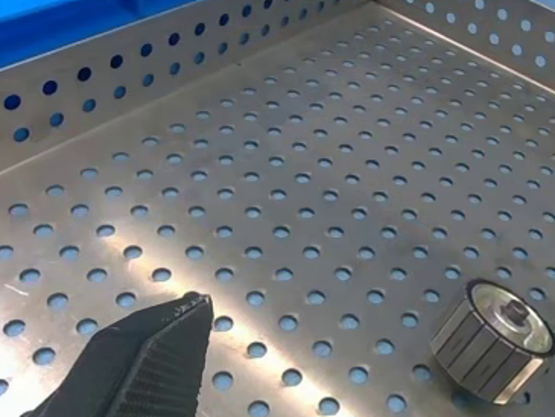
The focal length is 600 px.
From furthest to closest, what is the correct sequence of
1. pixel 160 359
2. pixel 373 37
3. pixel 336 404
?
1. pixel 373 37
2. pixel 336 404
3. pixel 160 359

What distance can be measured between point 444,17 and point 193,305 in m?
0.321

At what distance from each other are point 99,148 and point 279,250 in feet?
0.313

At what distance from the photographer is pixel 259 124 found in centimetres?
29.6

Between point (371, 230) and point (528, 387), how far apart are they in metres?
0.088

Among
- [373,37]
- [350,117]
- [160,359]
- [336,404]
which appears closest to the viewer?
[160,359]

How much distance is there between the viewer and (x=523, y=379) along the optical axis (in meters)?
0.182

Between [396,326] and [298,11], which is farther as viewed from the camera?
[298,11]

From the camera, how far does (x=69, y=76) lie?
0.853ft

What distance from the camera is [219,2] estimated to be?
29.9 centimetres

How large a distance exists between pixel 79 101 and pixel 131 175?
0.131 ft

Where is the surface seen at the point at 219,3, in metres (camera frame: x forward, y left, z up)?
(0.299, 0.027, 0.098)

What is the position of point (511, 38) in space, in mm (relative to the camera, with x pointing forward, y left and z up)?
(348, -138, 100)

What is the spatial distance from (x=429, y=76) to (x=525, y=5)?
68mm

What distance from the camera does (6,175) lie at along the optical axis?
258 millimetres

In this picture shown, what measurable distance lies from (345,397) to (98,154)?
151mm

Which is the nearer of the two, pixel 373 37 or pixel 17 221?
pixel 17 221

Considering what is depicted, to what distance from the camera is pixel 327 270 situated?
0.768 feet

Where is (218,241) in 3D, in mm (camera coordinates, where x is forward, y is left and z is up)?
(240, 23, -13)

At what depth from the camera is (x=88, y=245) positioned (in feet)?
0.766

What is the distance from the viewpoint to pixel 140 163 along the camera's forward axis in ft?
0.884

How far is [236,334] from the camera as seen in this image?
8.27 inches
